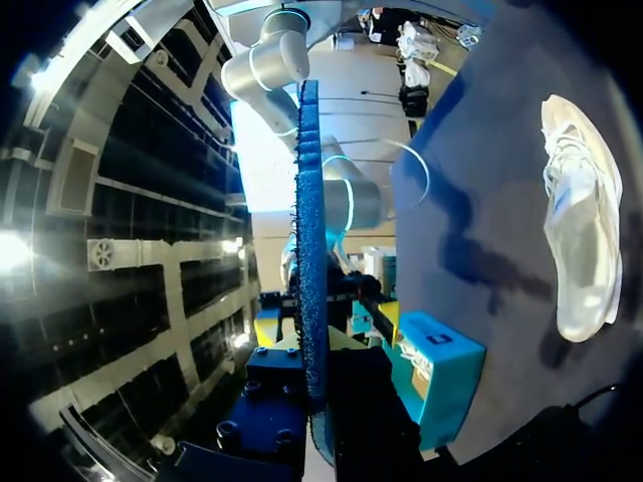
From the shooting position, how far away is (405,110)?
189.7 centimetres

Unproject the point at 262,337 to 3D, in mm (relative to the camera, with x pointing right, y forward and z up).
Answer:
(-43, 147, -70)

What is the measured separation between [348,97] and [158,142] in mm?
3894

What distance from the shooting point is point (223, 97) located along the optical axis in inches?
180.69

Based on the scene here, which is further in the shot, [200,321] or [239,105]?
[200,321]

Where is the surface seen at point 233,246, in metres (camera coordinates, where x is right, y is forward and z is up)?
(-2.534, 5.936, -0.012)

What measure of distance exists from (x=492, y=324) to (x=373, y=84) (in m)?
2.67

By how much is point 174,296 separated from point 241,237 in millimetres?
3071

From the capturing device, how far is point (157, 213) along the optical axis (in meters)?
3.34

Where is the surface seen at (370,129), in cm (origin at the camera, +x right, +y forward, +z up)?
(56.3, 205.2, 129.7)

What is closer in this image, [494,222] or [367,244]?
[494,222]

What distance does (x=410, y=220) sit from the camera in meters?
0.79

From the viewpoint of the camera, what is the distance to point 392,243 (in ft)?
7.44

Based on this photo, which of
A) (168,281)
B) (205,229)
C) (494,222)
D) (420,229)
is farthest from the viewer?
(205,229)

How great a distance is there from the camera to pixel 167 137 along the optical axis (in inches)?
129.91

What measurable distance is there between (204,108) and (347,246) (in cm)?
531.5

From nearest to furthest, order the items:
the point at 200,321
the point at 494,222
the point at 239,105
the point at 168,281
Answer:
the point at 494,222 → the point at 239,105 → the point at 168,281 → the point at 200,321

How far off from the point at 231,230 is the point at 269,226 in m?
4.15

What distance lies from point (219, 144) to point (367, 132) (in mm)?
4749

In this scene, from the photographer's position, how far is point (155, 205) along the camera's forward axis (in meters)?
3.27

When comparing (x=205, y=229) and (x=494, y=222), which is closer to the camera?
(x=494, y=222)

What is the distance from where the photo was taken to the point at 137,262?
286.0 cm

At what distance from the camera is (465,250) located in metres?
0.42
